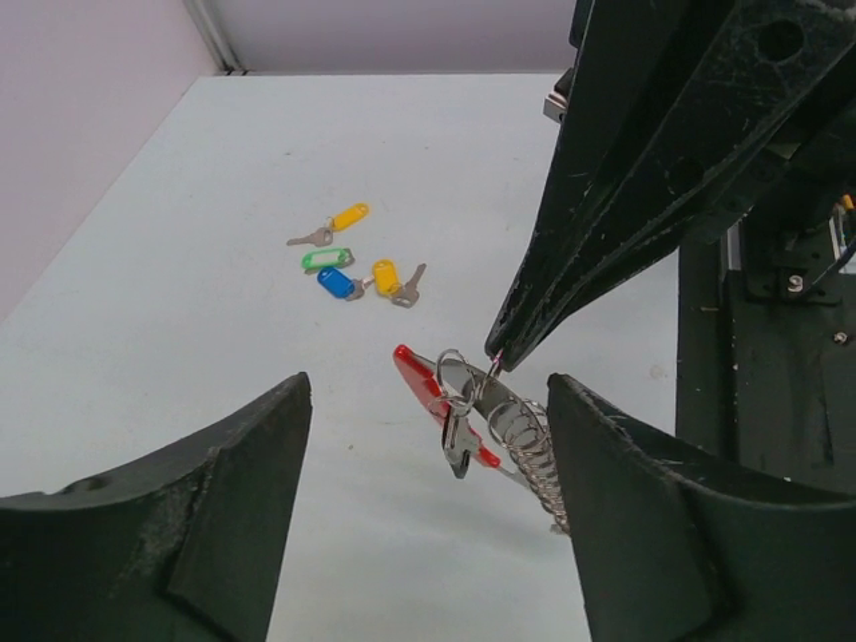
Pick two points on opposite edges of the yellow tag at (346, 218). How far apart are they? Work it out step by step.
Real size ≈ 4.8 cm
Endpoints: (331, 228), (367, 206)
Size in the image = √((367 − 331)² + (228 − 206)²) = 42 px
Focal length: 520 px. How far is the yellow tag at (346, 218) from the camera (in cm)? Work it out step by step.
Distance = focal length × real size ÷ size in the image = 520 × 4.8 ÷ 42 = 59.4 cm
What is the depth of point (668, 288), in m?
0.47
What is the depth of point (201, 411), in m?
0.48
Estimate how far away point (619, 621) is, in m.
0.10
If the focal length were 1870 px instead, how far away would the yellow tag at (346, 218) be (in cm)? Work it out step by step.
Distance = focal length × real size ÷ size in the image = 1870 × 4.8 ÷ 42 = 213.7 cm
